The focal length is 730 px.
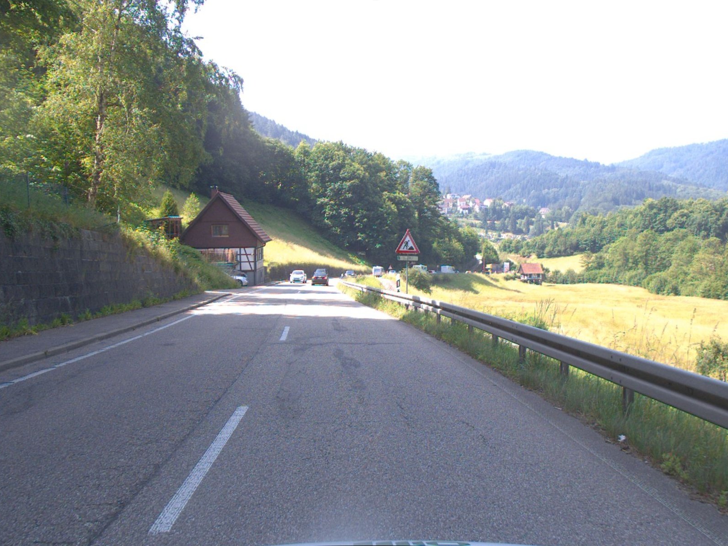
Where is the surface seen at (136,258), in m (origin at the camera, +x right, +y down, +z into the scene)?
(-8.23, -0.50, 26.65)

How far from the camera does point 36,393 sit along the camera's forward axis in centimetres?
895

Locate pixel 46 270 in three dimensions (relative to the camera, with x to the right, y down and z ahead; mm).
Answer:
(-7500, -65, 17421)

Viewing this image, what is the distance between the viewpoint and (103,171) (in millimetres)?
34981

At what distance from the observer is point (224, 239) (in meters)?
69.6

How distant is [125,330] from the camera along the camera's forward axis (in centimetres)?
1790

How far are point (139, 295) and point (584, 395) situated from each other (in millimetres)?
19541

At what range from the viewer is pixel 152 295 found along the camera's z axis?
27205mm

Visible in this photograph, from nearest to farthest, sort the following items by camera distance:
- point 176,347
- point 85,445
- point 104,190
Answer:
1. point 85,445
2. point 176,347
3. point 104,190

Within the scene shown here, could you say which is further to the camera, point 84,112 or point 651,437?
point 84,112

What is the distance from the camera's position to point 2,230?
603 inches

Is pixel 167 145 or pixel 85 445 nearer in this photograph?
pixel 85 445

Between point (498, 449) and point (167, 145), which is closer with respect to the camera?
point (498, 449)

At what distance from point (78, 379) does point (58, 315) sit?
26.7 feet

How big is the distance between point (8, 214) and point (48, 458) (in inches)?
450

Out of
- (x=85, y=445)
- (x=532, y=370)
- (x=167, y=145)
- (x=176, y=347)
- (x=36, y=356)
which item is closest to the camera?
(x=85, y=445)

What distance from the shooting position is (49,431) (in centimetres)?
697

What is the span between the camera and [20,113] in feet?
101

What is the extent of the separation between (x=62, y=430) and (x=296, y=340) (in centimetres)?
907

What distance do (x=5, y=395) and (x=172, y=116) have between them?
90.5 ft

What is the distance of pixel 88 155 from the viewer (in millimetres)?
37479

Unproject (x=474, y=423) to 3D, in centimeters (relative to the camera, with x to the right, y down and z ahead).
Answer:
(111, 144, 738)

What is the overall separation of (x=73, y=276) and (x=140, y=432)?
542 inches
